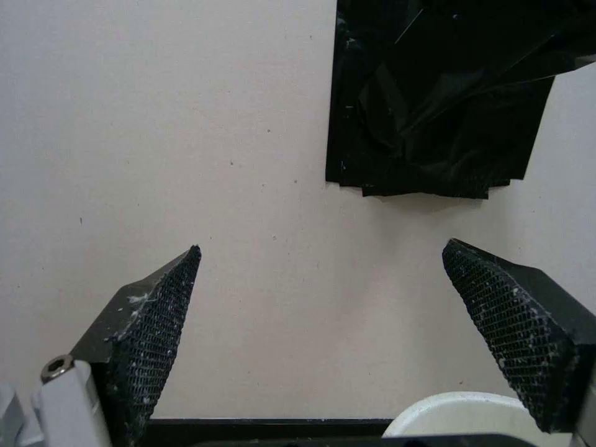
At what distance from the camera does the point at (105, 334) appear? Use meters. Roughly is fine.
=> 0.08 m
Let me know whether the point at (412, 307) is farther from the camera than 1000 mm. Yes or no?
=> no
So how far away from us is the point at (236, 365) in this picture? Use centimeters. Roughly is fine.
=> 56 cm
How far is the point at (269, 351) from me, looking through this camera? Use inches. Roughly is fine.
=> 22 in
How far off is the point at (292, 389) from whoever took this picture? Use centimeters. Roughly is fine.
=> 57 cm
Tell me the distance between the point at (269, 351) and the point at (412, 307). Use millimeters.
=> 269 mm
